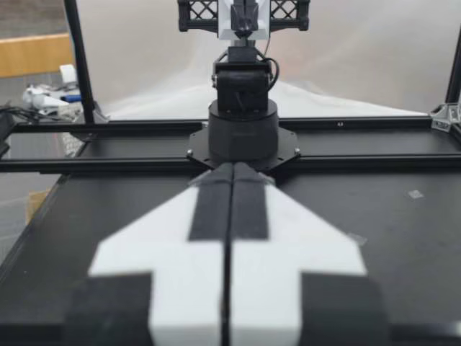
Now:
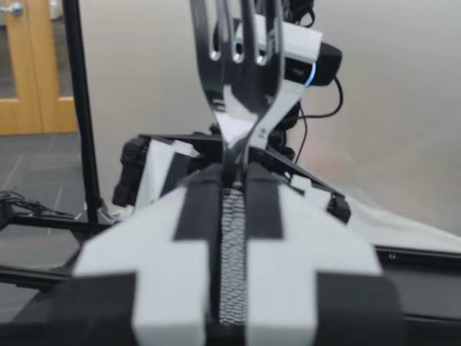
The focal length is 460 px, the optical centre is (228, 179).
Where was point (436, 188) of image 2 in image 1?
[370, 71]
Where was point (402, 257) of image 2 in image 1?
[348, 124]
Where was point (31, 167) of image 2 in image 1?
out of view
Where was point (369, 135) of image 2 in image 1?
[313, 31]
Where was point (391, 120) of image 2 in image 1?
[331, 16]
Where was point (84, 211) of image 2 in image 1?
[81, 114]
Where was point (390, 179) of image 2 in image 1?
[333, 68]
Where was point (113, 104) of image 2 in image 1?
[98, 14]
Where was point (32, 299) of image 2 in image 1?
[59, 178]
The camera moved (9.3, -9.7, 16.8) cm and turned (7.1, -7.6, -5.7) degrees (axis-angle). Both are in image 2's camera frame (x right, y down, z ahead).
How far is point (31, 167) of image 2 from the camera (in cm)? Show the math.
Match in image 1: out of view, so can't triangulate
Depth by eye ≈ 283.1 cm
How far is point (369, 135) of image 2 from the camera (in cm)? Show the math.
Match in image 1: (313, 31)
Lens distortion: small
Corrected for the turn = (313, 31) rotated by (-7.1, 7.6, 5.7) degrees = (386, 100)
Shift in y = 100 - 135 = -35 px
Pixels from centre = 100 - 179 = -79 px
Depth = (focal length · move down - pixels from centre · move ahead) / shift = (460 · (-9.7) - (-79) · 16.8) / (-35) = (-4462 - (-1327.2)) / (-35) = -3134.8 / (-35) = 89.6 cm
